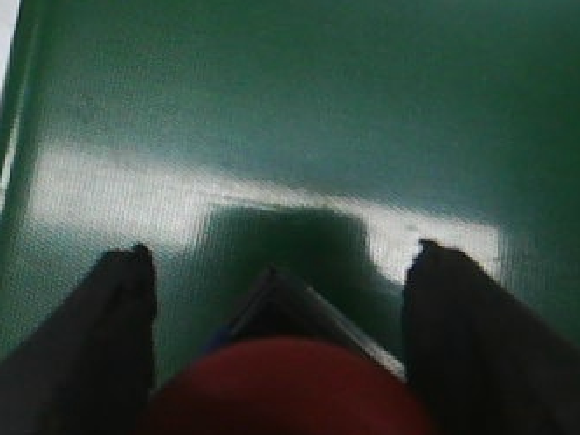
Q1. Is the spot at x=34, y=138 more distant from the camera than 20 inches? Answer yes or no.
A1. No

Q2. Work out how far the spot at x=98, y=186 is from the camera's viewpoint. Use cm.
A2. 20.1 centimeters

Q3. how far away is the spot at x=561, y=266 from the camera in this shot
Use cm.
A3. 19.9 centimeters

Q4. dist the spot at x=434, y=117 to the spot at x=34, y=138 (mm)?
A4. 94 millimeters

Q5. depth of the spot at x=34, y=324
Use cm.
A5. 20.0 centimeters

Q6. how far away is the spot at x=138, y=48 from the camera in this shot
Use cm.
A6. 20.1 centimeters

